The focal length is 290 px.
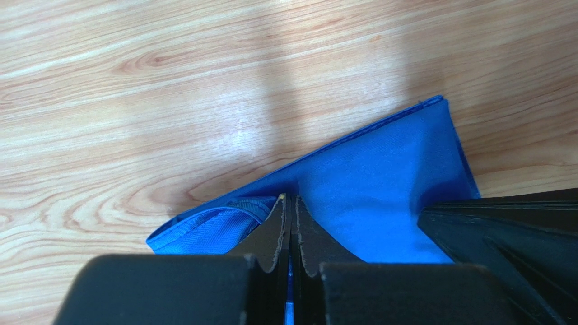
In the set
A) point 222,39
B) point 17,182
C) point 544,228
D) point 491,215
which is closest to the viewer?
point 544,228

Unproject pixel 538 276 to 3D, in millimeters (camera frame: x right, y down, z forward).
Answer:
(85, 38, 100)

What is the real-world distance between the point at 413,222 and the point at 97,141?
0.17 m

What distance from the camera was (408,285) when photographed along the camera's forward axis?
31 mm

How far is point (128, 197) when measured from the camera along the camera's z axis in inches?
6.27

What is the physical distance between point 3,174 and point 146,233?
0.08 meters

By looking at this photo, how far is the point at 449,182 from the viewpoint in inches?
5.69

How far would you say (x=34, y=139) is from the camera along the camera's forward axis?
0.15 meters

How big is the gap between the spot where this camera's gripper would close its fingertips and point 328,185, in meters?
0.02

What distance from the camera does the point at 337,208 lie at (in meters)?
0.15

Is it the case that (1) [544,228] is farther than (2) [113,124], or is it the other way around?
(2) [113,124]

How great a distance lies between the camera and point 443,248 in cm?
13.8

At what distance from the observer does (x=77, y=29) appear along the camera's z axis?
132 millimetres

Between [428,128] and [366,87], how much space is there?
0.04 meters

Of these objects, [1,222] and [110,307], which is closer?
[110,307]

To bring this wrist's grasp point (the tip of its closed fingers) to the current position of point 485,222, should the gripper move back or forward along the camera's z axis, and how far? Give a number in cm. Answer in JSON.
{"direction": "back", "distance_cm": 3.9}

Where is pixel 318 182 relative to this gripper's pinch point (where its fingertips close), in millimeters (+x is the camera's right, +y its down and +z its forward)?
(14, -10, 0)

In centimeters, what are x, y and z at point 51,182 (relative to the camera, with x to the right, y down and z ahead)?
(-13.2, 0.9, 15.8)

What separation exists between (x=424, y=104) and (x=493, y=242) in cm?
6.5

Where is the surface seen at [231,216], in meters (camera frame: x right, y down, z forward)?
(-0.031, 0.026, 0.147)

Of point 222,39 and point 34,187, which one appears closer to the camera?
point 222,39

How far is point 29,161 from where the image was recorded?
154 mm

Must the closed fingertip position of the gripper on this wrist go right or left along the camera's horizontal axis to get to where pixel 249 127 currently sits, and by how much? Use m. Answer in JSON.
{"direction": "left", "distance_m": 0.021}

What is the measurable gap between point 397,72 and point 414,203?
6.6 centimetres

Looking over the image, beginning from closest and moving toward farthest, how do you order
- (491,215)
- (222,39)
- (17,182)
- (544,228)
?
1. (544,228)
2. (491,215)
3. (222,39)
4. (17,182)

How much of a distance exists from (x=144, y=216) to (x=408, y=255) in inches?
5.86

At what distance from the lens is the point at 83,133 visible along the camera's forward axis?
5.84 inches
